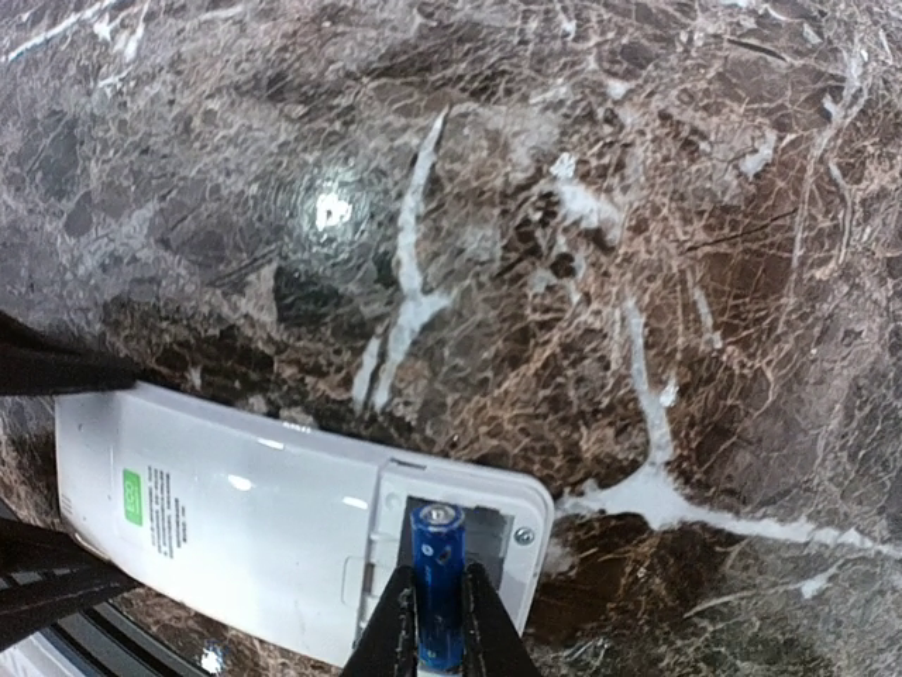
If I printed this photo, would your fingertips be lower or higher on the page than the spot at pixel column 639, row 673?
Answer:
higher
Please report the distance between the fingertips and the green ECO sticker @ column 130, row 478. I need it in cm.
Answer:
8.1
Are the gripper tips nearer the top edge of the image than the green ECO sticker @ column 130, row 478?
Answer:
no
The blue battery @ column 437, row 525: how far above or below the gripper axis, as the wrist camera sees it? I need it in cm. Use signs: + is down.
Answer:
-2.0
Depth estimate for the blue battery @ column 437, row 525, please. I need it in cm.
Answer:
8.5
